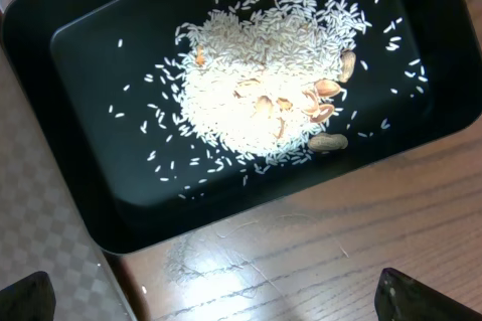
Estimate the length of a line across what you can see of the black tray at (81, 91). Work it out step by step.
Real size ≈ 28.2 cm
Edge pixels: (42, 126), (465, 126)
Size in pixels = 465 - 42 = 423 px
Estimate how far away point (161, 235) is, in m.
0.241
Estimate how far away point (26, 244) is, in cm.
28.3
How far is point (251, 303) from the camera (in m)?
0.273
